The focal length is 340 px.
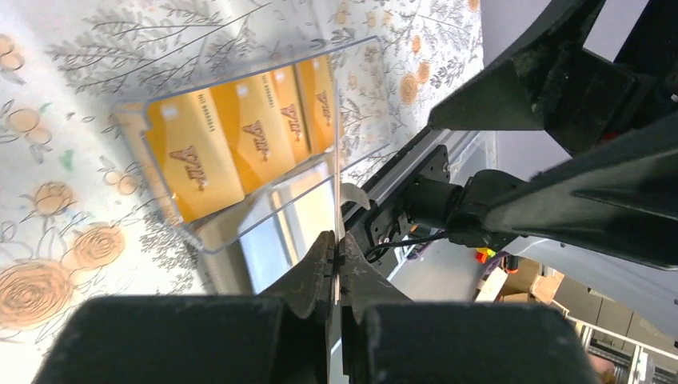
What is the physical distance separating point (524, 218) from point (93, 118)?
0.24 m

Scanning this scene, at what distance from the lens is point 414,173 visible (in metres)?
0.47

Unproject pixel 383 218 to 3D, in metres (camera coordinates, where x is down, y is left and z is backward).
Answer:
(0.029, -0.053, -0.431)

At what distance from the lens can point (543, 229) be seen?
0.470 ft

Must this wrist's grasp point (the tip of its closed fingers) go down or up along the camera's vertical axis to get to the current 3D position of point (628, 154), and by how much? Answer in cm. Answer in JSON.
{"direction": "up", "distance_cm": 3.3}

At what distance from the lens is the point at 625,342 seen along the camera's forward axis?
11.490 ft

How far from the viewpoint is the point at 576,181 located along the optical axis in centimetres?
12.7

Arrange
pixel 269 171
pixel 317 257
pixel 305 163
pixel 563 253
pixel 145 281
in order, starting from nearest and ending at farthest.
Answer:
1. pixel 317 257
2. pixel 145 281
3. pixel 269 171
4. pixel 305 163
5. pixel 563 253

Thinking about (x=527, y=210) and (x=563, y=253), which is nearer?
(x=527, y=210)

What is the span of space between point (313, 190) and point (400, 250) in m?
0.21

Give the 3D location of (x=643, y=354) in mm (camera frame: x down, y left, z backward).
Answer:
(1548, -2961, -3334)

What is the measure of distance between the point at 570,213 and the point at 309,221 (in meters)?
0.23

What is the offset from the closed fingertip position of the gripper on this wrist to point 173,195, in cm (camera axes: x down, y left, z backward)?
(-1.9, 11.1, -8.1)

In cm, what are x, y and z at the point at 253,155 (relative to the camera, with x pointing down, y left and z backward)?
(-3.1, 6.8, -26.7)

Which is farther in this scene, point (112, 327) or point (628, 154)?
point (628, 154)

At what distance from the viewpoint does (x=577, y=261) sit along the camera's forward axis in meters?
0.35

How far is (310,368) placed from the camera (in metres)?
0.06

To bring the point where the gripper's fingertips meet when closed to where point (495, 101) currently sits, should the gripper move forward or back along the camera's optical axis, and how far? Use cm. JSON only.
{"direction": "forward", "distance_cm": 5.1}

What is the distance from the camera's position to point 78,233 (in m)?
0.21

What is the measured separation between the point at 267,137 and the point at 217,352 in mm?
255

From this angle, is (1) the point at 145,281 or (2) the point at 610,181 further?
(1) the point at 145,281

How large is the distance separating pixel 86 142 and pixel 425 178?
39.2 centimetres

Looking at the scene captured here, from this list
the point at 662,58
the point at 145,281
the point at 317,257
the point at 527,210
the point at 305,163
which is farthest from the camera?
the point at 305,163

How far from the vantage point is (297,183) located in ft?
1.04

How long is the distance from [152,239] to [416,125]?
0.35 meters

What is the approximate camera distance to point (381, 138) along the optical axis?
41.5cm

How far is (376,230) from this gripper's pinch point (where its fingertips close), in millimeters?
285
